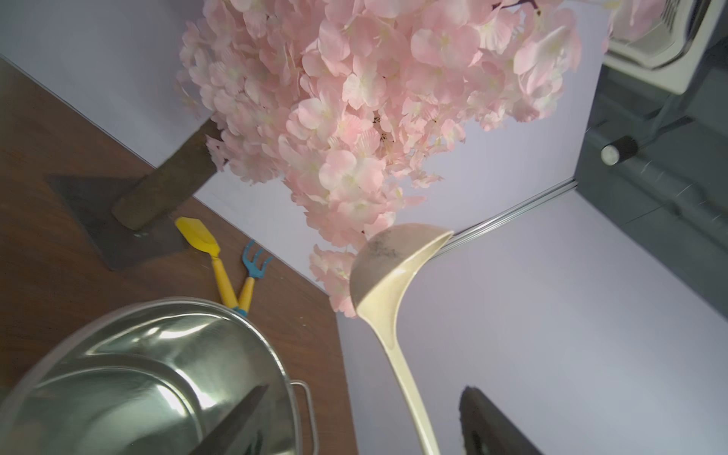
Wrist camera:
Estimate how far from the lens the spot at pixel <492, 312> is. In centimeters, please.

77.7 cm

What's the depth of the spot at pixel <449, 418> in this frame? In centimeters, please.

68.6 cm

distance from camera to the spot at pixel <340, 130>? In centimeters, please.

20.9 cm

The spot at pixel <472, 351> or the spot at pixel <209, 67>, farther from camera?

the spot at pixel <472, 351>

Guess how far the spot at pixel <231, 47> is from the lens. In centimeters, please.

23.9 cm

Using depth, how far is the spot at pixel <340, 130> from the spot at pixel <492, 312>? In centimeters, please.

76.1 cm

